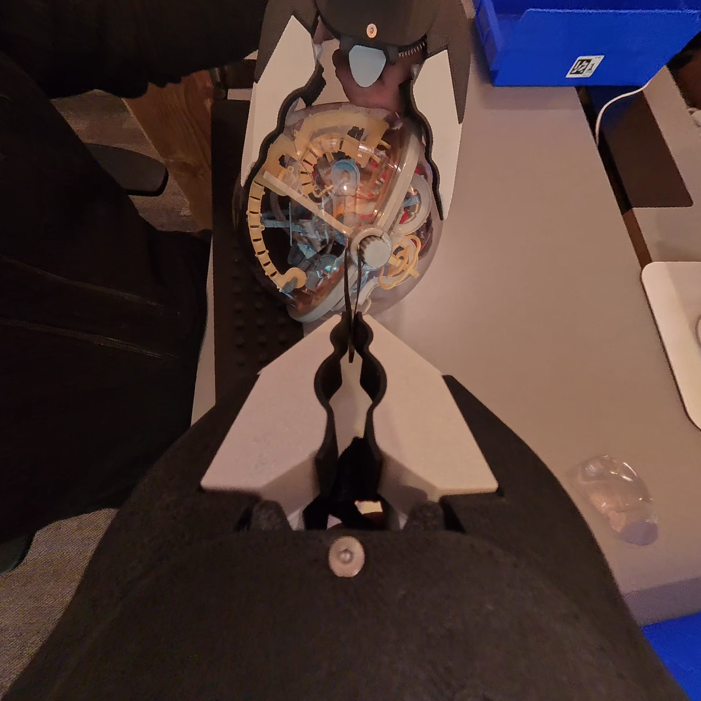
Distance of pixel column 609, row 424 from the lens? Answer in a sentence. From where the picture was taken, pixel column 609, row 424 is about 35.6 cm away.
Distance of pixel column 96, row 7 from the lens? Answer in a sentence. From where the picture was taken, pixel column 96, row 7 is about 26.2 cm away.
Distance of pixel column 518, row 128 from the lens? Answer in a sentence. From where the picture was taken, pixel column 518, row 128 is about 48.1 cm away.
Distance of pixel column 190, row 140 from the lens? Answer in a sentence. From where the picture was taken, pixel column 190, row 140 is about 76.3 cm away.
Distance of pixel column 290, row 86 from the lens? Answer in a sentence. From where the picture was taken, pixel column 290, row 86 is about 19.2 cm away.
